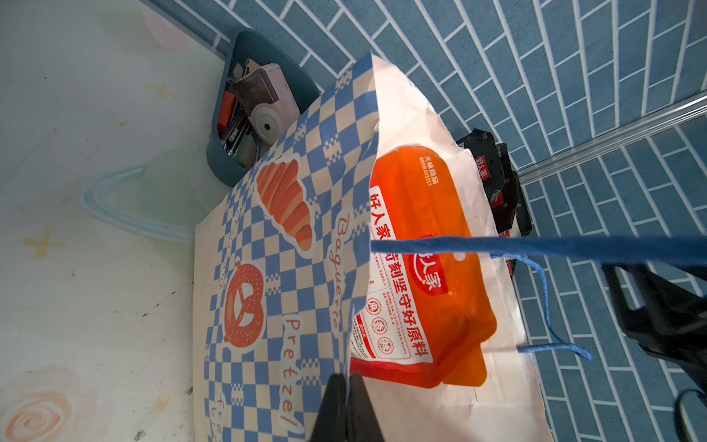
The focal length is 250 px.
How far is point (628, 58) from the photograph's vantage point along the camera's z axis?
45.3 centimetres

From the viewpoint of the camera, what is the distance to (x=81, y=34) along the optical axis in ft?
0.922

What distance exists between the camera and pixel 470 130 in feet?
1.957

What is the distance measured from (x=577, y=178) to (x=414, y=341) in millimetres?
745

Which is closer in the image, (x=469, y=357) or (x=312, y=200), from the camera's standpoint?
(x=312, y=200)

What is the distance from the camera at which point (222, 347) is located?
184mm

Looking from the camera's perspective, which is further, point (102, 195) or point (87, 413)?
point (102, 195)

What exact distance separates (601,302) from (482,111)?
49.3cm

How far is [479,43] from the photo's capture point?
0.426 meters

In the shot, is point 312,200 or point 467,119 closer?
point 312,200

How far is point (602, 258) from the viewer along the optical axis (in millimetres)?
78

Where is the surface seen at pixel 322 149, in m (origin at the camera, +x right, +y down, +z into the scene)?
(-0.013, -0.042, 0.128)

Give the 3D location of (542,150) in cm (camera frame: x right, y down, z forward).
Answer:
(52.6, -21.4, 66.0)

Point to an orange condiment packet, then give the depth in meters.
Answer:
(421, 267), 0.205 meters

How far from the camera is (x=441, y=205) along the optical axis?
202 mm

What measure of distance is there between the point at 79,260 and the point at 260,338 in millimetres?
216

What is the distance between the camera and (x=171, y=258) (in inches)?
10.96

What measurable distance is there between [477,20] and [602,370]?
71.2 centimetres
